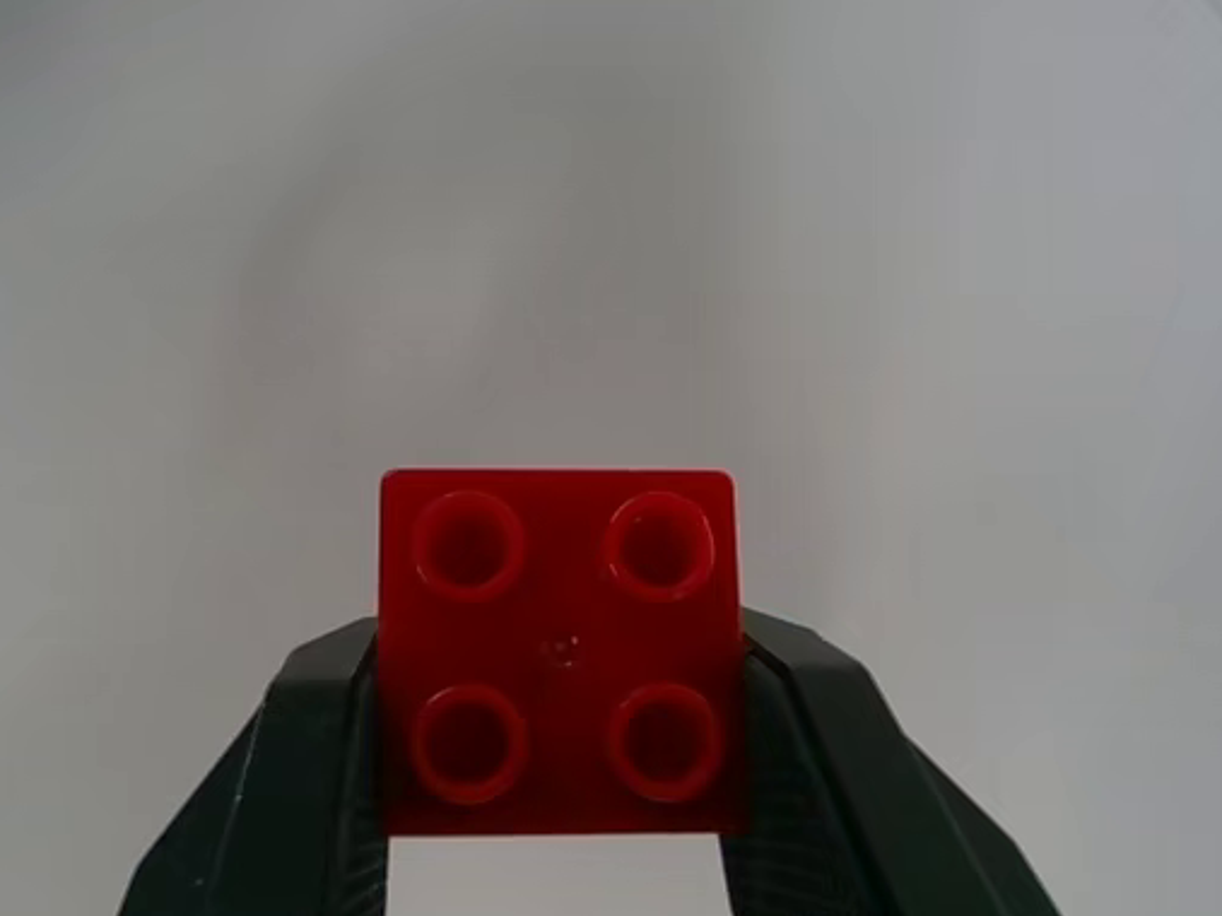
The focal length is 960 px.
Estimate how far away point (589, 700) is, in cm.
8.1
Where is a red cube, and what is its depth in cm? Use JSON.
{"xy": [557, 666], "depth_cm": 8.2}
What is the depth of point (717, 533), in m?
0.084
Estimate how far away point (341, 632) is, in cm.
8.7
